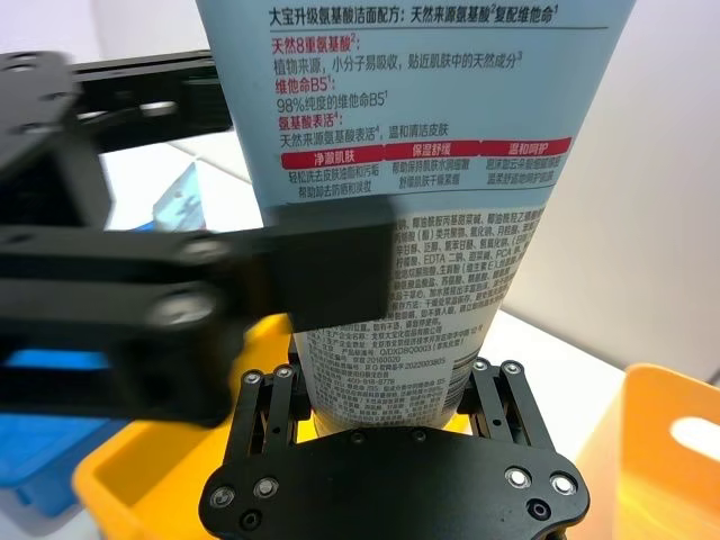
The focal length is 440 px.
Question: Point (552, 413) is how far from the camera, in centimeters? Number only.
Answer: 42.3

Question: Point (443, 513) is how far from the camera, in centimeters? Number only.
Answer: 9.8

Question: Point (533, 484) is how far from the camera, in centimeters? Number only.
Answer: 10.5

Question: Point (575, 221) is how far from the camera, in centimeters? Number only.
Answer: 44.7

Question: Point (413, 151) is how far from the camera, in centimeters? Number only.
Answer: 7.5

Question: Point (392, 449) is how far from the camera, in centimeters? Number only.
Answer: 11.3

